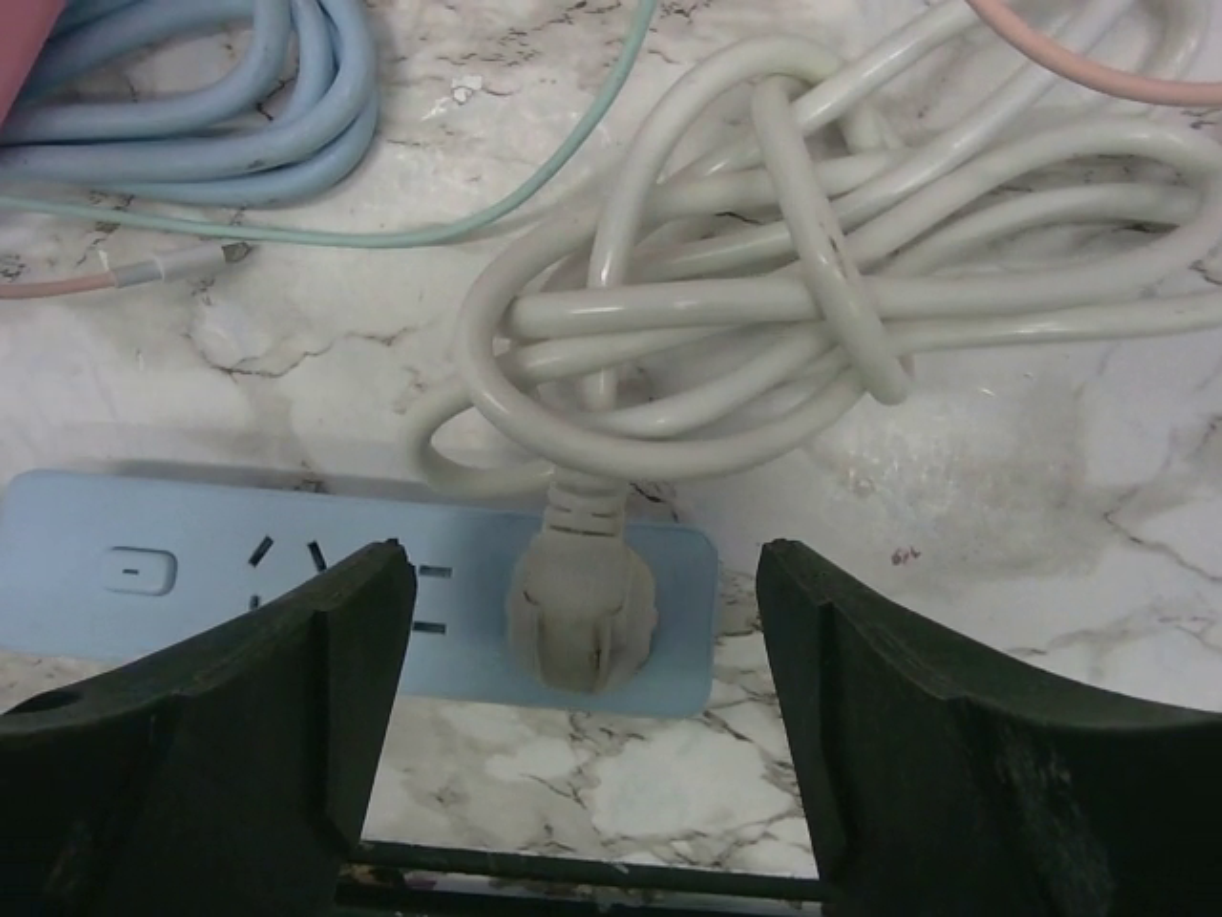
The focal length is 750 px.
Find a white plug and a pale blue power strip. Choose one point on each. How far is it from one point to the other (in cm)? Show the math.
White plug: pixel (583, 616), depth ~ 14.3 cm
Pale blue power strip: pixel (121, 568), depth ~ 17.5 cm
Gap across the image ~ 11.0 cm
Depth gap = 17.5 - 14.3 = 3.2 cm
Total distance = sqrt(gap across the image**2 + depth gap**2) = sqrt(11.0**2 + 3.2**2) = 11.5 cm
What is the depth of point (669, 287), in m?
0.125
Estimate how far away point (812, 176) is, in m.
0.123
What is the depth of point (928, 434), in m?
0.185
